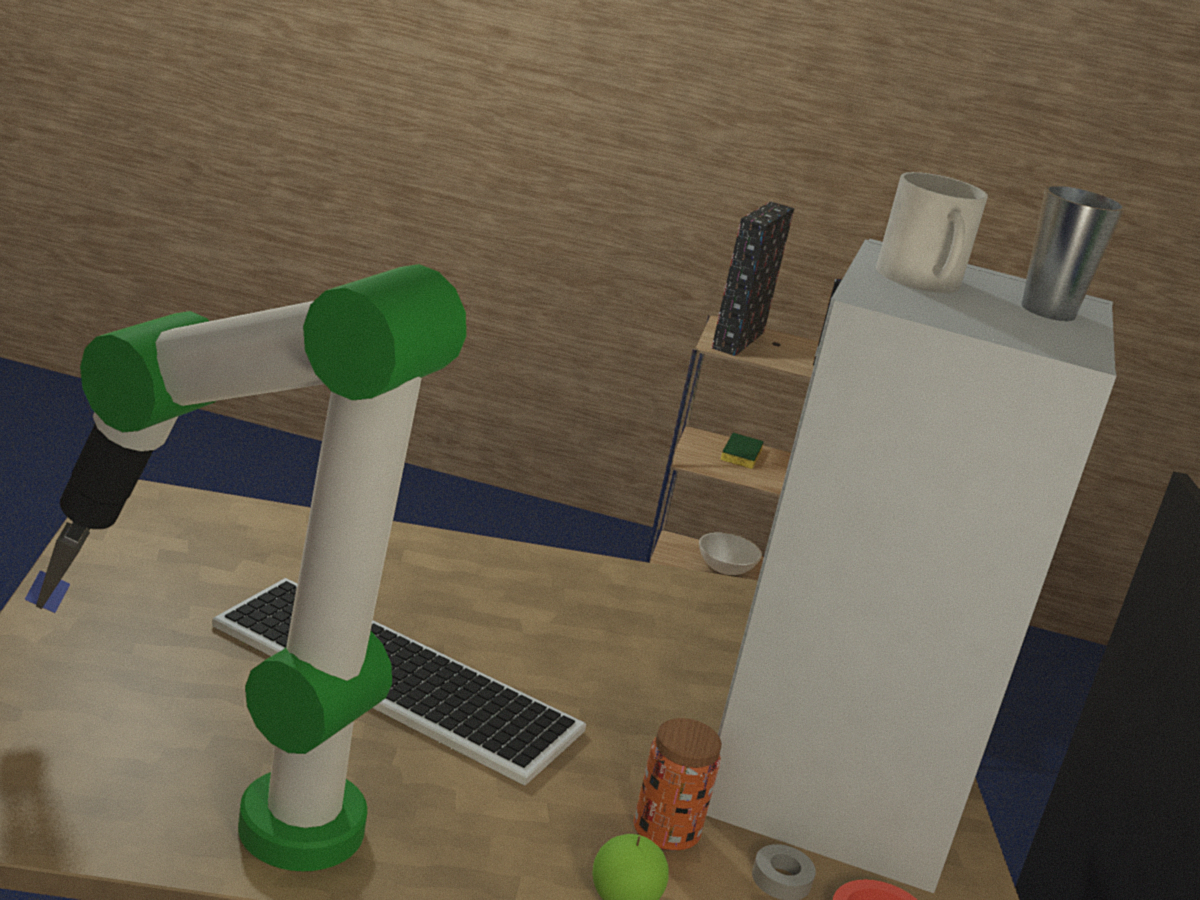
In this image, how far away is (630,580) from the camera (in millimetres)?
2041

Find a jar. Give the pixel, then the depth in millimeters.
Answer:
(678, 784), 1506 millimeters

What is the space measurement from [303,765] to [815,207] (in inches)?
104.97

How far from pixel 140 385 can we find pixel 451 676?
1.797ft

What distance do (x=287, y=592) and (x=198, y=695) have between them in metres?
0.222

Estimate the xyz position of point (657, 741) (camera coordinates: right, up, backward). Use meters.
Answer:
(0.058, -0.294, -1.519)

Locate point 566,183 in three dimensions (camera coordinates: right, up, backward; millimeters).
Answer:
(-86, 685, -3878)

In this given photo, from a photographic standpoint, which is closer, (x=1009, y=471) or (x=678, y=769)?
(x=1009, y=471)

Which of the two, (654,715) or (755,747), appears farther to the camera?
(654,715)

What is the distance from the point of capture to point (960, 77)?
3.584 meters

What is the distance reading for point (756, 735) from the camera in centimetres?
155.7

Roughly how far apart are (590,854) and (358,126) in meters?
2.788

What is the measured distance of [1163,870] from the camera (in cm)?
188.9

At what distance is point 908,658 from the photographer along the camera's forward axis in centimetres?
147.6

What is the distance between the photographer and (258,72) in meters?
3.932

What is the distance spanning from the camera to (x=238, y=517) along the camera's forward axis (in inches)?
78.79

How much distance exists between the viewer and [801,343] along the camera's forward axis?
329.0 centimetres

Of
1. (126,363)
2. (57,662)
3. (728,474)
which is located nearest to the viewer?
(126,363)
